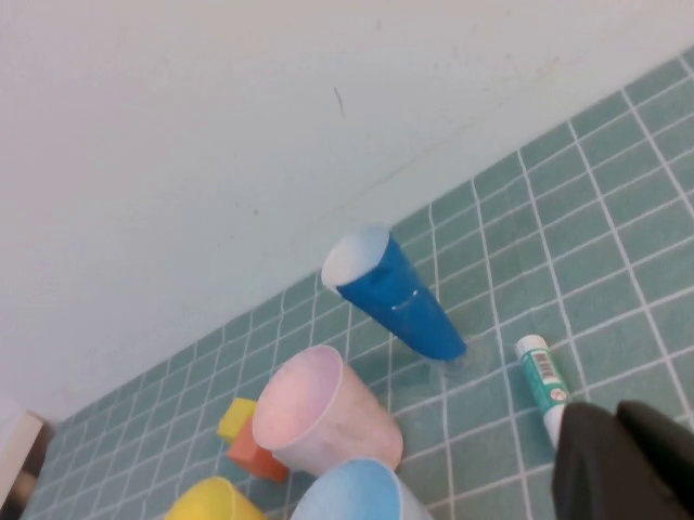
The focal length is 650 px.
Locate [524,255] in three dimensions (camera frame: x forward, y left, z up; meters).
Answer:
(0.515, -0.145, 0.011)

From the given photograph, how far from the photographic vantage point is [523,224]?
0.542 meters

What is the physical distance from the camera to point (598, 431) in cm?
9.9

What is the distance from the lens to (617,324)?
0.414 m

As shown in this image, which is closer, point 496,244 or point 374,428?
point 374,428

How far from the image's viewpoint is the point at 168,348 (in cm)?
85.6

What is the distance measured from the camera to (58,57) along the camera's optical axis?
24.30 inches

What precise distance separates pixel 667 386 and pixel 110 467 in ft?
2.041

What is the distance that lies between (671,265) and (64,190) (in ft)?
1.939

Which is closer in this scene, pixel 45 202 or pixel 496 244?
pixel 496 244

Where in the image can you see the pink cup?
[320, 417]

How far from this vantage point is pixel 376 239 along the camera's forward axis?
0.421 m

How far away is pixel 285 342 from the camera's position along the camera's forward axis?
0.679 meters

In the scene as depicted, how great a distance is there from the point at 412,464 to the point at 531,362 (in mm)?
108

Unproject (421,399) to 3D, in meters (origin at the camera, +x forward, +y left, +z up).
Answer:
(0.483, -0.061, -0.096)

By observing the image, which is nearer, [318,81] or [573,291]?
[573,291]

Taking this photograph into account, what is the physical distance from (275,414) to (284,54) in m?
0.325

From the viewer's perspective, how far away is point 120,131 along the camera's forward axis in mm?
660
